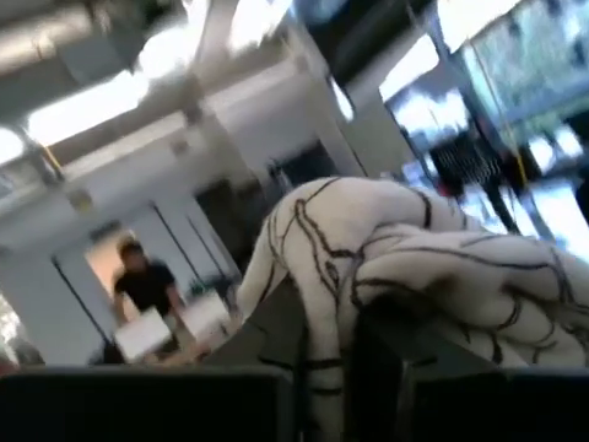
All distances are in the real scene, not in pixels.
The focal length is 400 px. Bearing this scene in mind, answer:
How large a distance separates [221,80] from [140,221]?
160.4 cm

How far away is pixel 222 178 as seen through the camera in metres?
4.049

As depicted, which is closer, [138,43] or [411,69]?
[138,43]

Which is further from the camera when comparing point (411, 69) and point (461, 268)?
point (411, 69)

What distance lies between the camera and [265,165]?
414.4cm

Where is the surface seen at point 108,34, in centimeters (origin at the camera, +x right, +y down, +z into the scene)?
(-120.5, -120.5, 253.6)

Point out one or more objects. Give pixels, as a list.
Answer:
- table (184, 351)

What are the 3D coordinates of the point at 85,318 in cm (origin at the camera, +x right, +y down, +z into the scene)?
(-184.0, 85.7, 341.6)

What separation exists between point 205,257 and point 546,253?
3914 mm

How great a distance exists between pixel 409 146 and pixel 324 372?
3.869 meters

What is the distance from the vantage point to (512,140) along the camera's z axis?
2972 millimetres

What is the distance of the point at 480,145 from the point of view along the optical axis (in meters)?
3.128

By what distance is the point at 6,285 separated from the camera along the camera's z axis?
11.061 feet

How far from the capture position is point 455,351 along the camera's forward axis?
0.064 meters

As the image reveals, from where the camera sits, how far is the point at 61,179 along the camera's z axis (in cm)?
326.9

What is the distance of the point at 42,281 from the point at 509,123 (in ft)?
13.368

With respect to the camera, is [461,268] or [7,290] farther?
[7,290]

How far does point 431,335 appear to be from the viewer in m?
0.070
